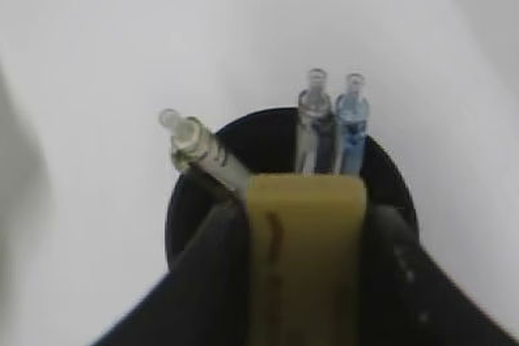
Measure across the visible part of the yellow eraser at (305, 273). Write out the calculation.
Actual size ≈ 1.8 cm
Edges: (251, 273), (358, 274)
Apparent size = sqrt((358 - 251)^2 + (274 - 273)^2) = 107 px
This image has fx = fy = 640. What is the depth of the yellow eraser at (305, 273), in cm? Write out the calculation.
Depth = focal length * actual size / apparent size = 640 * 1.8 / 107 = 10.8 cm
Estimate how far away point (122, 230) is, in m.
0.305
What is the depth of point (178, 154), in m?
0.199
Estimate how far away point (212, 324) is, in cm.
8.1
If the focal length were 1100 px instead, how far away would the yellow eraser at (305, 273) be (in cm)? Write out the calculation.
Depth = focal length * actual size / apparent size = 1100 * 1.8 / 107 = 18.5 cm
